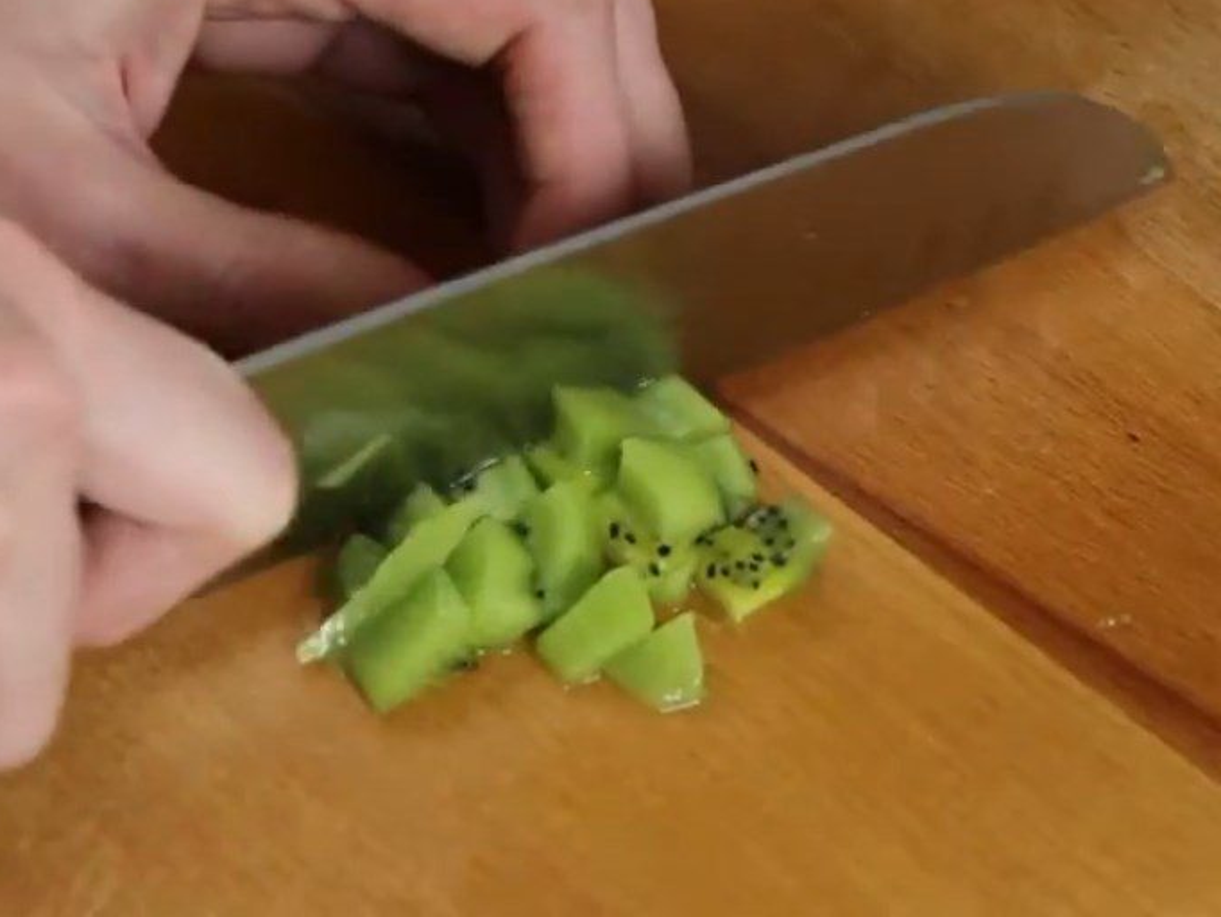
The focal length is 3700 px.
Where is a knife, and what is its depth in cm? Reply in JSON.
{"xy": [686, 294], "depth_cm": 56.0}
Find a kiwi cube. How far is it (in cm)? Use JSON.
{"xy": [394, 577], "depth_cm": 54.5}
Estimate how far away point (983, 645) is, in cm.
54.8
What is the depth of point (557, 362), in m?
0.560
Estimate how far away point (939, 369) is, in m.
0.580
